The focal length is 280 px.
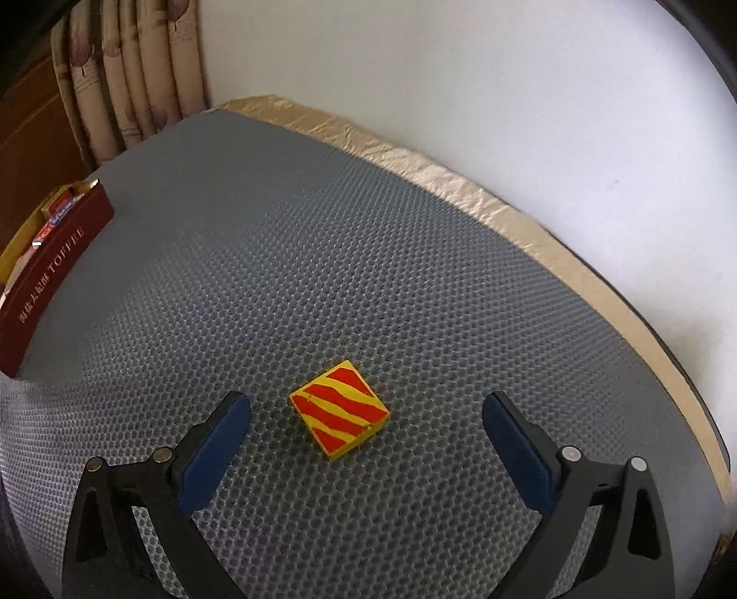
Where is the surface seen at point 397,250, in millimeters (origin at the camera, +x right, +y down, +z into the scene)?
(27, -53, 223)

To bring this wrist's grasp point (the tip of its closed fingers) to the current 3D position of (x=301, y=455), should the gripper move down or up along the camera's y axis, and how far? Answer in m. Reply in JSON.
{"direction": "down", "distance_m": 0.040}

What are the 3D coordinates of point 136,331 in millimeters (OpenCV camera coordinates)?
(-180, 11, 172)

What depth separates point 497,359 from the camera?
0.176 m

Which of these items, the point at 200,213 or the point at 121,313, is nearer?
the point at 121,313

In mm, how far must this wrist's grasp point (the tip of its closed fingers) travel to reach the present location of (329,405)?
18

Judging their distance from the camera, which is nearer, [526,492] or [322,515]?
[526,492]

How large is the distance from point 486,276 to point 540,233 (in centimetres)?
11.6

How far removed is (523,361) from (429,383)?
0.073m

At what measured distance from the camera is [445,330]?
185 mm

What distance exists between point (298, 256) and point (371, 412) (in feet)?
0.465

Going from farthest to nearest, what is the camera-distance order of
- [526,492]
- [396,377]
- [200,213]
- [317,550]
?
1. [200,213]
2. [396,377]
3. [317,550]
4. [526,492]

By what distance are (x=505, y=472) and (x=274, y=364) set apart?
15.8 centimetres

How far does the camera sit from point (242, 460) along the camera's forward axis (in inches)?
5.34

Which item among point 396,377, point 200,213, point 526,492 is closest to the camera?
point 526,492

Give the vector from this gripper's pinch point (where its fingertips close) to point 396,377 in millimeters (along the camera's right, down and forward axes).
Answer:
(18, 0, 39)

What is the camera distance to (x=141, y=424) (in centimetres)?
13.6

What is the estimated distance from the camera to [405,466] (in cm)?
14.2

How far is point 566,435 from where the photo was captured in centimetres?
14.8

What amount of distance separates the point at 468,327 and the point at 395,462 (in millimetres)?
102

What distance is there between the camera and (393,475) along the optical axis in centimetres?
13.9

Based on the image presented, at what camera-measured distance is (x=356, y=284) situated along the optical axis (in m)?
0.205

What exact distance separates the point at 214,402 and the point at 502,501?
18.5cm

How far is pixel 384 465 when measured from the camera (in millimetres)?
143

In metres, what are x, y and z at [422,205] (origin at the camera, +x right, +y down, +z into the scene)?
(0.057, -0.109, 0.259)

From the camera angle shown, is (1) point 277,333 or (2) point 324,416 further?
(1) point 277,333

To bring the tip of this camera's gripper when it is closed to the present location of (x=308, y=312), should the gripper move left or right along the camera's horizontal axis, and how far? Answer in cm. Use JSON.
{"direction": "left", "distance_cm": 3.9}
